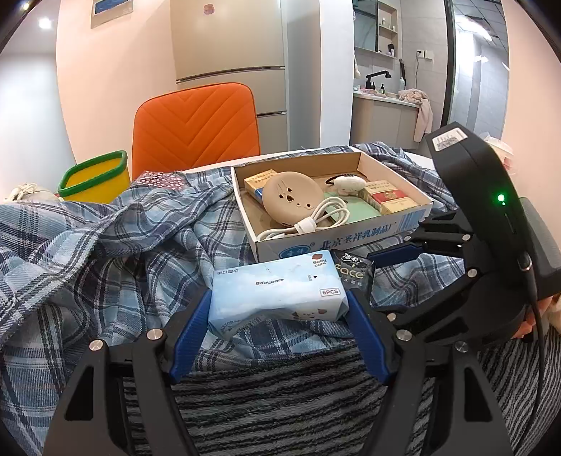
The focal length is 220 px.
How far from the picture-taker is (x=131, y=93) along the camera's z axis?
1006 millimetres

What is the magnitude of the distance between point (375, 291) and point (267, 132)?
1050 millimetres

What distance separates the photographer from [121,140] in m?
1.156

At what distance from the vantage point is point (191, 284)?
196mm

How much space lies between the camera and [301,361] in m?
0.119

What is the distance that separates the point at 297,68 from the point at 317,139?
0.558m

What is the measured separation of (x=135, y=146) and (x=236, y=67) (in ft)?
2.126

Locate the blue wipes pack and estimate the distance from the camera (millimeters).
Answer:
(278, 294), 106 millimeters

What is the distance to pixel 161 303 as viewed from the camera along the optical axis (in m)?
0.161

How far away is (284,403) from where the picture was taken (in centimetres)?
9.5

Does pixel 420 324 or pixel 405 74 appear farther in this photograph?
pixel 405 74

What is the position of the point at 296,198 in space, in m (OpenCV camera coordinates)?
(0.021, -0.038, 0.278)

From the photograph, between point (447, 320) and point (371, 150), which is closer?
point (447, 320)

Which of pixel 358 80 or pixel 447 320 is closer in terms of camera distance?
pixel 447 320

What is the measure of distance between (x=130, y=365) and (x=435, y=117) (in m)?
2.291

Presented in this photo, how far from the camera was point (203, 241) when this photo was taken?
0.244 m

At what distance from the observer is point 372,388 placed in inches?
3.73

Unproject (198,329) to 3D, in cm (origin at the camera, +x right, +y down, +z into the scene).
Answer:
(-3.8, 4.6, 8.9)

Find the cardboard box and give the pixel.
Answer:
(335, 240)
